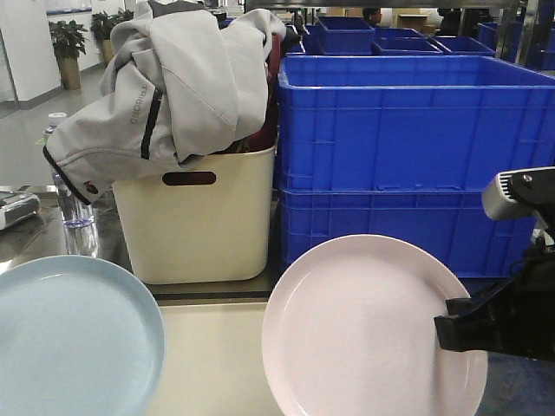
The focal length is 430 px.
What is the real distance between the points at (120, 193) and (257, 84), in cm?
26.2
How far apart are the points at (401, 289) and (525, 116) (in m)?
0.39
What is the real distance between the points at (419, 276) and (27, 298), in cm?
37.0
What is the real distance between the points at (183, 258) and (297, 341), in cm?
34.0
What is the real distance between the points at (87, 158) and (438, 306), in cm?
42.5
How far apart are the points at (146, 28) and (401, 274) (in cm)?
41.3
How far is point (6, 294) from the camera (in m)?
0.40
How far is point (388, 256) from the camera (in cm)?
40.3
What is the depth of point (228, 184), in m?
0.63
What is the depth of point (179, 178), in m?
0.63
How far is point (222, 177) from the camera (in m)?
0.63
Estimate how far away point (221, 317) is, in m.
0.64
